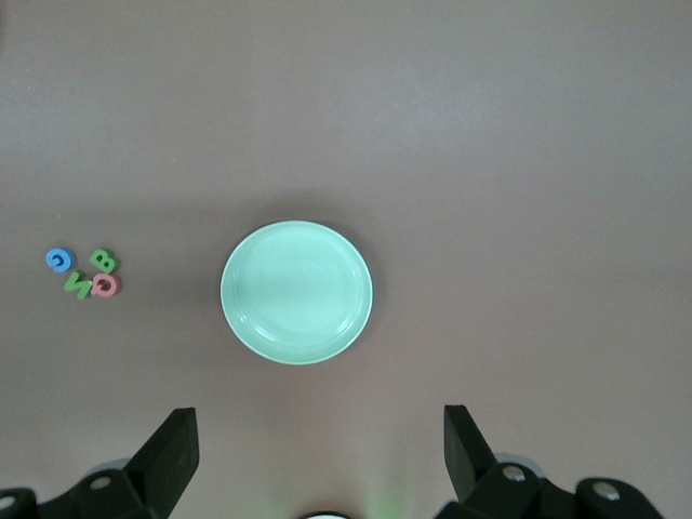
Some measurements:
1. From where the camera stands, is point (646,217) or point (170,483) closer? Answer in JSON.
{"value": "point (170,483)"}
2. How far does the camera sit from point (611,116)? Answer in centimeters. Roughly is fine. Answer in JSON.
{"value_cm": 52}
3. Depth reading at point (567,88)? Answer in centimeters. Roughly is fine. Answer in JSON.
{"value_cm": 51}
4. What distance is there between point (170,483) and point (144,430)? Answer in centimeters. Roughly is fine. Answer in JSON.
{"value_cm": 59}
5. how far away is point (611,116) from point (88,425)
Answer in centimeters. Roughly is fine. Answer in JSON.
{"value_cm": 84}
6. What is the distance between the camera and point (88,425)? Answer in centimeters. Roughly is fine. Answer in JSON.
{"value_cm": 62}
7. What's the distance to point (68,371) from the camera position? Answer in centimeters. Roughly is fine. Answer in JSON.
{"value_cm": 60}
